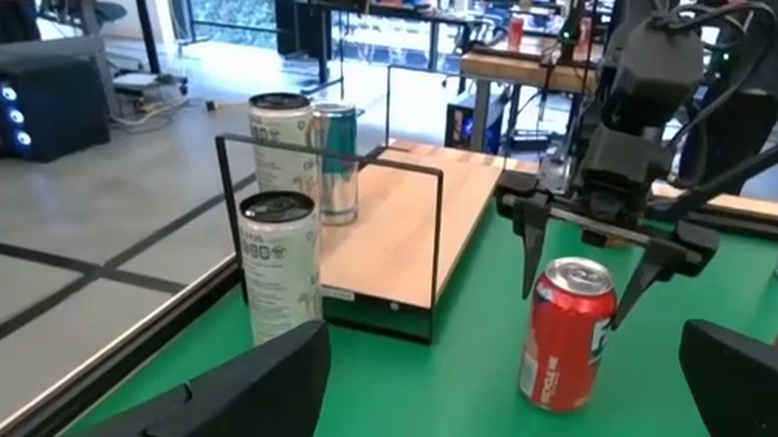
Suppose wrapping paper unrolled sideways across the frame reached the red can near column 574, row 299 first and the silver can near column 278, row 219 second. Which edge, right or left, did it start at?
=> right
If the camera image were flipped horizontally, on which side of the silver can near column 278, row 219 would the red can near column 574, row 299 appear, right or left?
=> left
